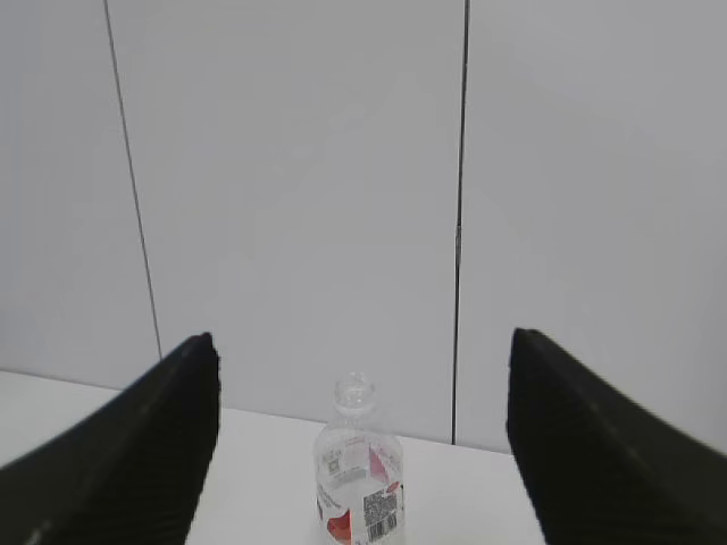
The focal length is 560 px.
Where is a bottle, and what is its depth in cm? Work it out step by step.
Position in the image: (358, 472)
Opposite edges: (315, 461), (402, 458)
Apparent size = √((402 - 315)² + (461 - 458)²) = 87 px
True size ≈ 6.5 cm
Depth = focal length × true size / apparent size = 560 × 6.5 / 87 = 41.8 cm
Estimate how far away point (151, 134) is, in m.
0.620
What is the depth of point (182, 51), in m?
0.576
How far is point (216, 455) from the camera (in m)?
0.644
